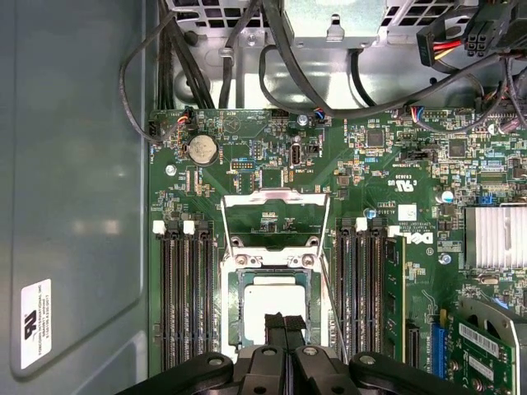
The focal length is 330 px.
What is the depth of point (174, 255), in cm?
23.0
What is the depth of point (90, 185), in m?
0.164
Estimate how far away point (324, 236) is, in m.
0.231
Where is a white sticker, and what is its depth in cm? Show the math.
Location: (35, 296)
Endpoints: (36, 283), (36, 360)
Size in the image = 360 - 283 = 77 px
Actual size ≈ 3.0 cm
Depth = focal length * actual size / size in the image = 330 * 3.0 / 77 = 12.9 cm
